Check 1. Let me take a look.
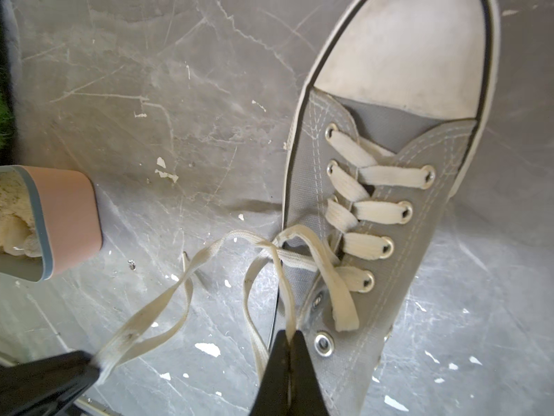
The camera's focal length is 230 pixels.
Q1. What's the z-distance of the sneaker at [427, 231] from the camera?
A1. The photo places the sneaker at [427, 231] at a depth of 103 mm.

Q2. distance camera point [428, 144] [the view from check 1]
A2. The photo places point [428, 144] at a depth of 93 mm.

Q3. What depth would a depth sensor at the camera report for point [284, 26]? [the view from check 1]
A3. From the lens, point [284, 26] is about 146 mm away.

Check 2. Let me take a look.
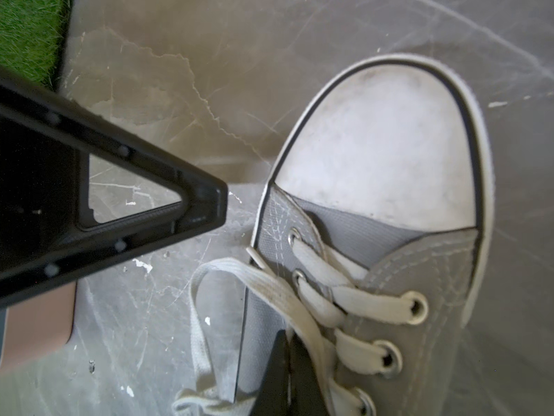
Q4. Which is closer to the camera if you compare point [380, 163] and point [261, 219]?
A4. Between point [380, 163] and point [261, 219], the one that comes first in depth is point [380, 163].

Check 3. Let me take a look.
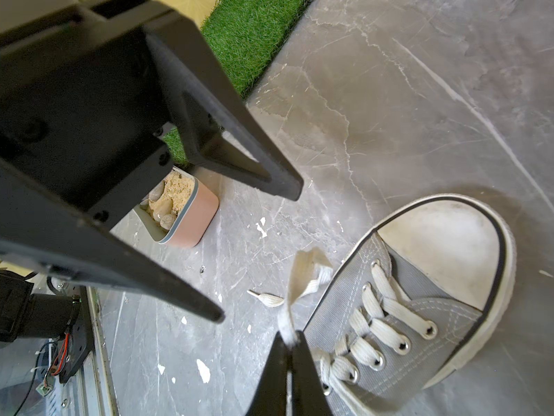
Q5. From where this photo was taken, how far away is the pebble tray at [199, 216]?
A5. Measured from the camera, the pebble tray at [199, 216] is 312 mm away.

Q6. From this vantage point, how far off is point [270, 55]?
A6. Looking through the camera, point [270, 55] is about 395 mm away.

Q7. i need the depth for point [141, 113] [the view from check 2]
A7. In camera coordinates, point [141, 113] has a depth of 205 mm.

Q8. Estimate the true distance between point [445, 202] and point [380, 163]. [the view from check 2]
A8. Measured in 3D, the distance from point [445, 202] to point [380, 163] is 22 mm.

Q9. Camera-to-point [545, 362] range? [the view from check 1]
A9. The estimated depth of point [545, 362] from the camera is 129 mm.

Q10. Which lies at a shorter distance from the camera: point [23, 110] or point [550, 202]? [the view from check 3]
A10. Point [23, 110] and point [550, 202] differ in depth, and the closer of them is point [23, 110].

